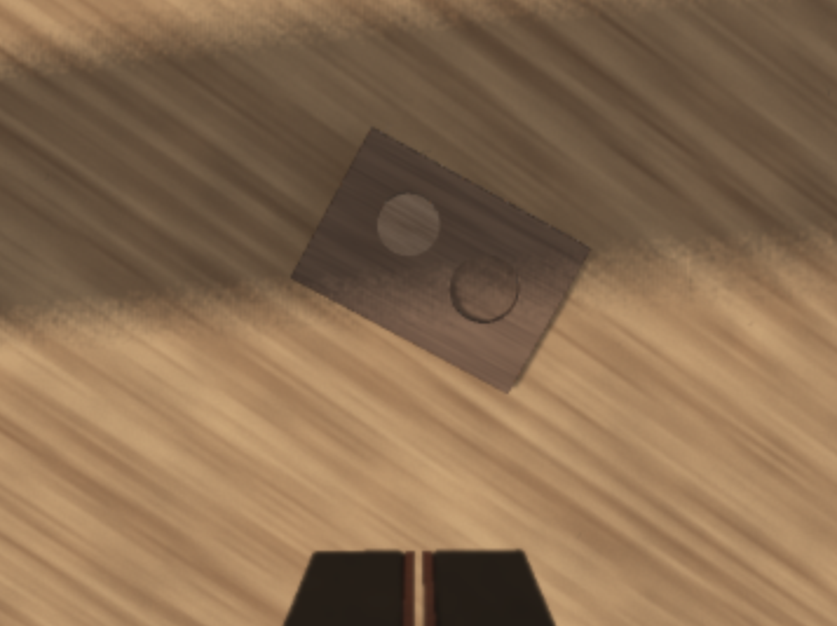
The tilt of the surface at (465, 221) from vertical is 90°.
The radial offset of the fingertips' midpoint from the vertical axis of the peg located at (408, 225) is 8 millimeters.
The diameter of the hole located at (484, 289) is 23 millimeters.
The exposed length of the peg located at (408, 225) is 9 millimeters.
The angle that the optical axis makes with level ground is 80°.
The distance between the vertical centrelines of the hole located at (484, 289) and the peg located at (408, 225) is 33 millimeters.
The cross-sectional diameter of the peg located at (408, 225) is 20 millimeters.
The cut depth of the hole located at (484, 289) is 6 millimeters.
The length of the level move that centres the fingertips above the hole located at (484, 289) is 30 millimeters.
